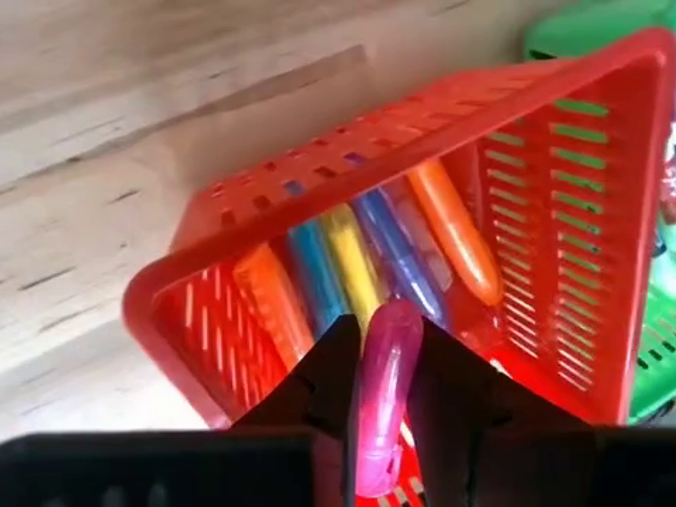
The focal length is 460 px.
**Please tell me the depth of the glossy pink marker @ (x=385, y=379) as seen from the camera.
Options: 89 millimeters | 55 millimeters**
89 millimeters

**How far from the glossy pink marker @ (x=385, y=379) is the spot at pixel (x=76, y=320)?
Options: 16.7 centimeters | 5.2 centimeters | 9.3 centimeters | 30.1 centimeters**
9.3 centimeters

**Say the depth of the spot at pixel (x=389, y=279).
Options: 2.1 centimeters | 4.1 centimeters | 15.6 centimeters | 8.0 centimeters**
15.6 centimeters

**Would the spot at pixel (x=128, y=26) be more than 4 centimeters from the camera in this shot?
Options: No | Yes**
Yes

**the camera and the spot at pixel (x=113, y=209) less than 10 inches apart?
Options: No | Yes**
Yes

